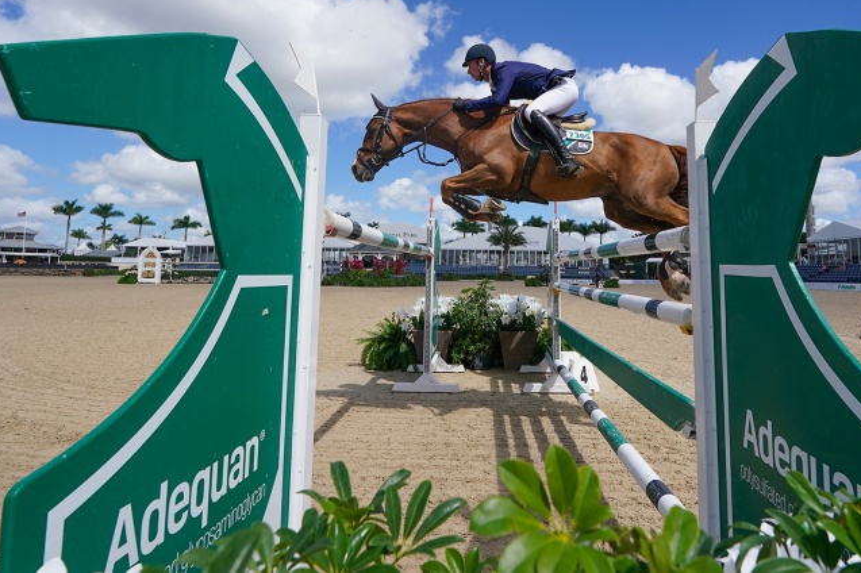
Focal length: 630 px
What's the distance between the navy long-sleeve shirt at [517, 84] and the rider at [526, 88] (centimetres)?
8 centimetres
What size is the horse at [518, 176] along its longest edge (centimetres)?
242 centimetres
how big is the navy long-sleeve shirt at [517, 84] lengthwise
Use centimetres.
84 centimetres
How far is the rider at [526, 88] from me, looking through this camera (centimetres)?
475 centimetres
